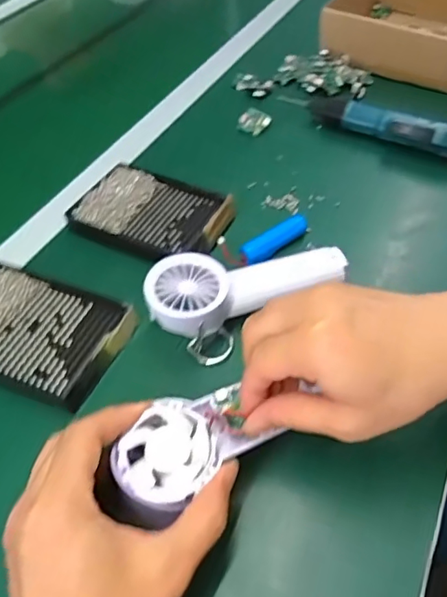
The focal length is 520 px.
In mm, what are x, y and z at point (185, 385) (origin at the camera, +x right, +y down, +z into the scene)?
(-30, 72, 460)

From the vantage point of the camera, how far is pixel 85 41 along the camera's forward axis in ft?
5.222

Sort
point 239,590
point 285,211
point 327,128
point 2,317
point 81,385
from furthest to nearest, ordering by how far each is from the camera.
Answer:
point 327,128, point 285,211, point 2,317, point 81,385, point 239,590

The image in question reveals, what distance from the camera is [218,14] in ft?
5.324

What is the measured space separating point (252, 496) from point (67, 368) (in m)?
0.165

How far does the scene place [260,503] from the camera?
1.166 feet

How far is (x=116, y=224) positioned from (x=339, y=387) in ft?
0.979

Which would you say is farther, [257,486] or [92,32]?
[92,32]

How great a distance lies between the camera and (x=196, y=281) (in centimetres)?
40.9

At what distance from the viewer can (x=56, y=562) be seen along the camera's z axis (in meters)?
0.265

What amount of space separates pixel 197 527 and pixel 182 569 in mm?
20

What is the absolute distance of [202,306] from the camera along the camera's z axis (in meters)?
0.395

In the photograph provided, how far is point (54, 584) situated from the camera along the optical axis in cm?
26.6

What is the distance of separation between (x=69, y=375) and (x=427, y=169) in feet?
1.347

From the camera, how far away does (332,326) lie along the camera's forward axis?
0.274m

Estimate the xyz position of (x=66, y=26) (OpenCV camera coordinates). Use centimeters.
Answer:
(-47.5, -83.1, 154.4)

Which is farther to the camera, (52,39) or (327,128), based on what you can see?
(52,39)

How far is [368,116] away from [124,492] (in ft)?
1.496

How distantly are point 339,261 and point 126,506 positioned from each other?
0.836ft

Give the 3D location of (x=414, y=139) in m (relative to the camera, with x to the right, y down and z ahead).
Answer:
(0.208, -0.173, 0.527)

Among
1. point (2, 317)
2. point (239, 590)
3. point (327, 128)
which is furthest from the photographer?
point (327, 128)

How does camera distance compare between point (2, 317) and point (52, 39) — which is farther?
point (52, 39)

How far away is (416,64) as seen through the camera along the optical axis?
23.82 inches
